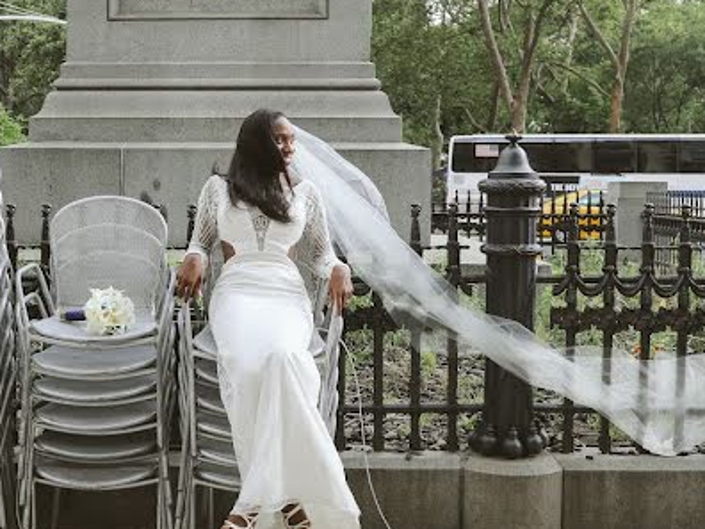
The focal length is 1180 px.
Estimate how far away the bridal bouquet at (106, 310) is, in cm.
459.8
